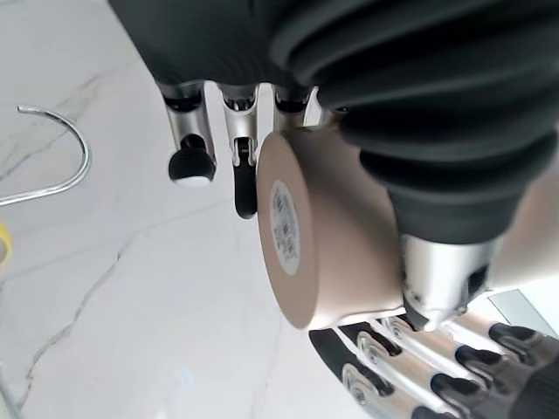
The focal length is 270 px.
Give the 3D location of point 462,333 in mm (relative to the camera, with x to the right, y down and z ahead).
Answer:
(93, 56, 142)

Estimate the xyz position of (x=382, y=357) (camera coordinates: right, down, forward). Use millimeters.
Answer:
(49, 67, 139)

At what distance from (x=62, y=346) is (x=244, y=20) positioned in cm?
68.5

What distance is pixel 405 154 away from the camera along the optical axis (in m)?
0.064

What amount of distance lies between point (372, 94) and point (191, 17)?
4.4 centimetres

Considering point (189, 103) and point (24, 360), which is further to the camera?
point (24, 360)

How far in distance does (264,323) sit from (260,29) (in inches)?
28.22

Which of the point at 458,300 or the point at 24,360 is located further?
the point at 24,360

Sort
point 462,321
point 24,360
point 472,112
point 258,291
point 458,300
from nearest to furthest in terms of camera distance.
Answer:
point 472,112 < point 458,300 < point 462,321 < point 24,360 < point 258,291

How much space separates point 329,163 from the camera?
9.2 cm

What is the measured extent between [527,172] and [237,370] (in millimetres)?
692

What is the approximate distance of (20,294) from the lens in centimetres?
53.5

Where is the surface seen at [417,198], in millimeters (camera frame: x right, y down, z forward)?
(33, -7, 69)

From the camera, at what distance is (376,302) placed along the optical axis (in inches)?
3.89

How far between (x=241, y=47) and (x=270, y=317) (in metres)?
0.719

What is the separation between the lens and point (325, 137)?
97 mm

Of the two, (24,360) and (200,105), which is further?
(24,360)

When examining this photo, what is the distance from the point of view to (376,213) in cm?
9.3

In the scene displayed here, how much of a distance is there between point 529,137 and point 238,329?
0.699m

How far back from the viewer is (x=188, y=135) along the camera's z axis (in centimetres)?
12.0

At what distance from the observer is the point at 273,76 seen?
0.258 feet

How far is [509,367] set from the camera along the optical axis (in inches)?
4.55

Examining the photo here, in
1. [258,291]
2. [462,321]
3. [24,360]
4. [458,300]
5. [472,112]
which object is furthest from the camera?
[258,291]
